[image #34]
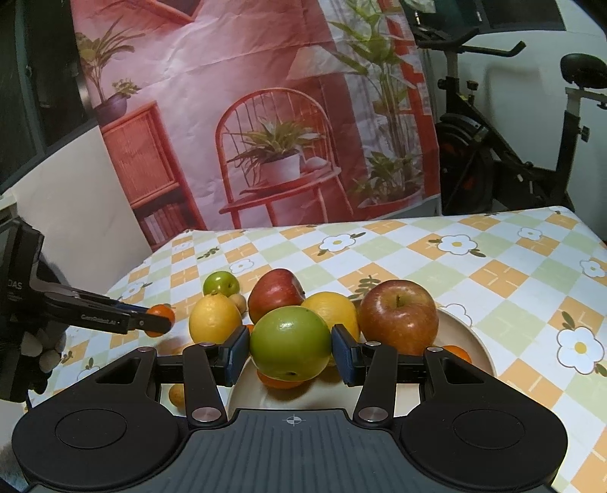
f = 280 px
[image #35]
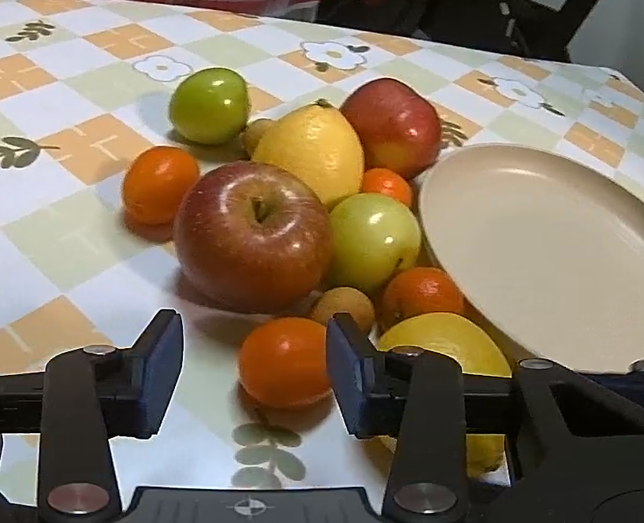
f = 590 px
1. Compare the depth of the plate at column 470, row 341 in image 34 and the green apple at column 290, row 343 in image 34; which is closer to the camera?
The green apple.
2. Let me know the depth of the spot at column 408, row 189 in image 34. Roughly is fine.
1106mm.
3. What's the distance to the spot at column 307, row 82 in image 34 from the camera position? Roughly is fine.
821mm.
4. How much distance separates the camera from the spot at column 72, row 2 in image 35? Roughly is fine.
460mm.
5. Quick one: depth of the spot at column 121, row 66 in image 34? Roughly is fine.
614mm.
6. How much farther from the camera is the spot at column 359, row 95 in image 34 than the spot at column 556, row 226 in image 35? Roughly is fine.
537mm.
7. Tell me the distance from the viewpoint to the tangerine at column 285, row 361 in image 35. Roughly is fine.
206mm.
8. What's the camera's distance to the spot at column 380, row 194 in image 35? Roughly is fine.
269mm.
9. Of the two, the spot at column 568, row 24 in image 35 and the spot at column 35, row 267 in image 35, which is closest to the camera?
The spot at column 35, row 267 in image 35.
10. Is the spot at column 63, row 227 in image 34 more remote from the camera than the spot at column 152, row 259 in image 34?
Yes.
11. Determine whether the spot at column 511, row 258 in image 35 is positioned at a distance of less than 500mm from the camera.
Yes.
